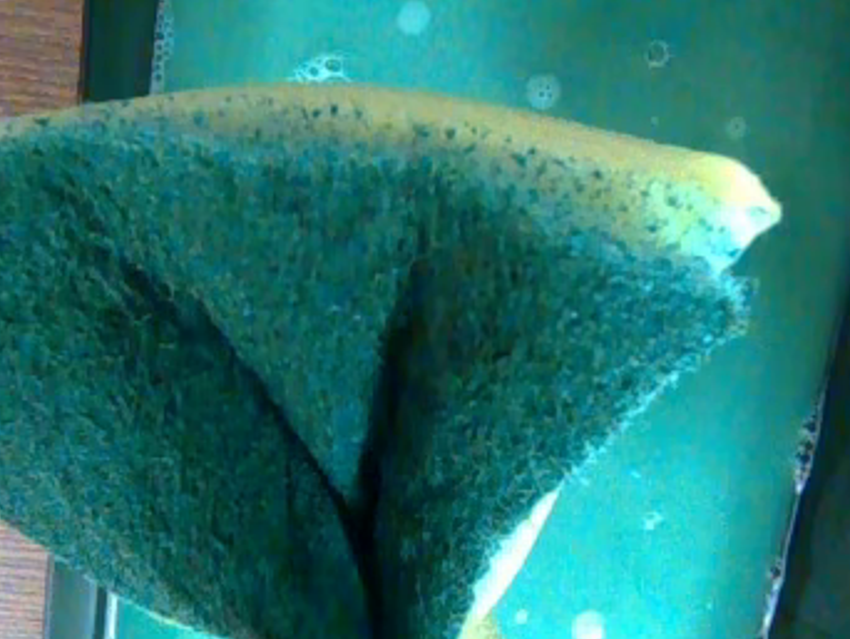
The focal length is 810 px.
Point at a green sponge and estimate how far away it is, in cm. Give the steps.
Location: (287, 314)
Edges: (102, 105), (545, 493)
Span in pixels = √((545 - 102)² + (493 - 105)²) = 589 px
Physical span ≈ 4.8 cm
Distance from the camera = focal length × physical span / span in pixels = 810 × 4.8 / 589 = 6.6 cm
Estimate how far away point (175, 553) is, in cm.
7.2
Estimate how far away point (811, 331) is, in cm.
20.4
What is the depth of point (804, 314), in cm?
20.3
